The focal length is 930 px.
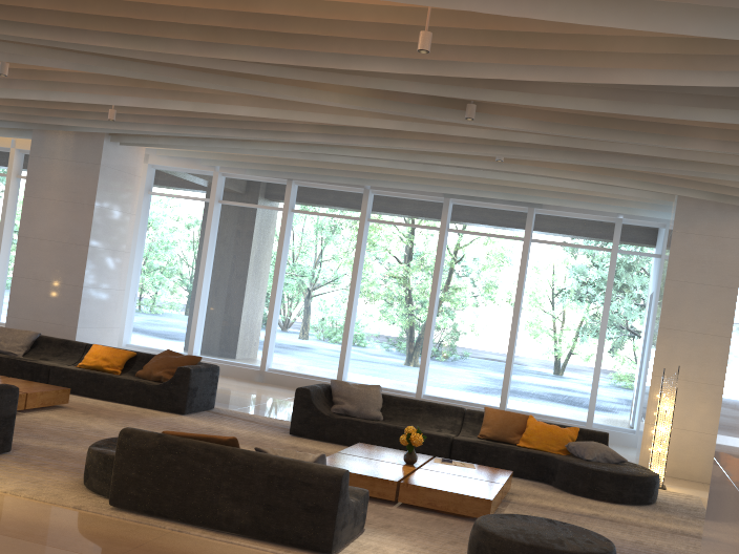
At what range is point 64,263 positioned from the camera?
1424 centimetres

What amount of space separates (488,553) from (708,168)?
5.38 m

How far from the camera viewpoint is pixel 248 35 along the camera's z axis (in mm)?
7435

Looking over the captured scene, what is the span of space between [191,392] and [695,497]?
5966 mm

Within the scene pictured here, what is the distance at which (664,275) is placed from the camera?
12.3 meters

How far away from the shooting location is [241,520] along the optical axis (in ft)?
20.4

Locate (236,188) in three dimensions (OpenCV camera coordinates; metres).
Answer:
(-2.34, -1.56, 16.46)

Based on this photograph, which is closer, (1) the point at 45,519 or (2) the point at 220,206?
(1) the point at 45,519

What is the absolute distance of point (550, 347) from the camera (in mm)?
14910

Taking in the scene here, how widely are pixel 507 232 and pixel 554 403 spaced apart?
287 centimetres

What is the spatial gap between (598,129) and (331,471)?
172 inches

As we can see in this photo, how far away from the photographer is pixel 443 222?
1525 cm

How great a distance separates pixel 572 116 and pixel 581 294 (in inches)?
262

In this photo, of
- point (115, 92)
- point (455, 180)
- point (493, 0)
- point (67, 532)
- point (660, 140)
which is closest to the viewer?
point (493, 0)

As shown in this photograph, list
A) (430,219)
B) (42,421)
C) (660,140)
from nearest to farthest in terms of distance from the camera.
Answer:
(660,140), (42,421), (430,219)

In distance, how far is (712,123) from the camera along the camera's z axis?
8261 millimetres

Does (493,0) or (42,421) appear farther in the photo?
(42,421)

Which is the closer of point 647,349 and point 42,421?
point 42,421

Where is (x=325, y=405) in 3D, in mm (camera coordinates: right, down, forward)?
(-515, 1522, 10977)

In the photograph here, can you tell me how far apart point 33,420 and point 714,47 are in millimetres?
7196

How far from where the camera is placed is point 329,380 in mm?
15755

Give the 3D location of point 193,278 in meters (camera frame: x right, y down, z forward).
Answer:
(-3.13, 0.03, 16.58)

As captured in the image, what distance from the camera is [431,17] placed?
22.2 ft
